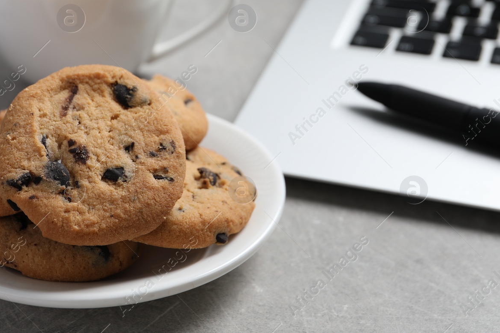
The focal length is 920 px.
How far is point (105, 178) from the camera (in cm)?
28.8
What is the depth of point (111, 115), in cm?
30.0
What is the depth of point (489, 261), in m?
0.320
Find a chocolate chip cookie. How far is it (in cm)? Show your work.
Pixel: (90, 155)
Opposite edges: (2, 129), (182, 184)
Size in the image = √((182 - 2)² + (184 - 129)²) = 188 px
Real size ≈ 5.9 cm
Distance = focal length · real size / size in the image = 920 · 5.9 / 188 = 28.9 cm
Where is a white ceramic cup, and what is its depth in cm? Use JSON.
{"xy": [88, 10], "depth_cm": 36.8}
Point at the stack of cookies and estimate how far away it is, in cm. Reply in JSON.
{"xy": [90, 177], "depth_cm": 28.7}
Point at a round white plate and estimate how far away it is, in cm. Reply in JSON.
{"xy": [126, 283], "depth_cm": 28.3}
